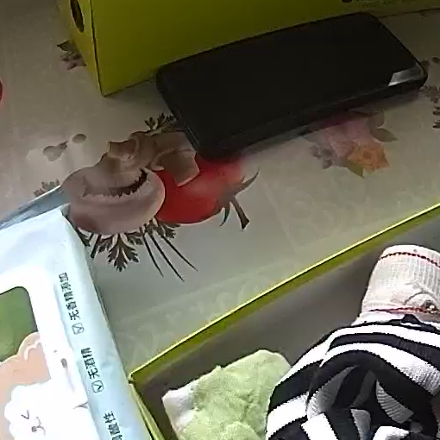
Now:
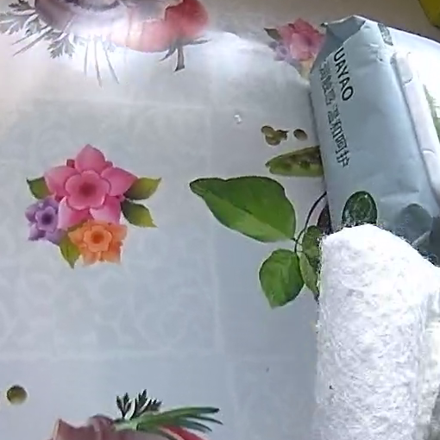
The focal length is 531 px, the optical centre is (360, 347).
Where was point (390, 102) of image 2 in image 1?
out of view
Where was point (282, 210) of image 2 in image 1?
out of view
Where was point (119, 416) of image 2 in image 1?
out of view
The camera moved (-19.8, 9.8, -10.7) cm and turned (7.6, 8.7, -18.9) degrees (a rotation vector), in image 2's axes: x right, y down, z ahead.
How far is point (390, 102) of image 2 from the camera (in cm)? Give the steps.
In image 1: out of view, so can't triangulate
Estimated depth ≈ 22.1 cm
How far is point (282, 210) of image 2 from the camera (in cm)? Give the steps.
In image 1: out of view, so can't triangulate
Estimated depth ≈ 24.5 cm
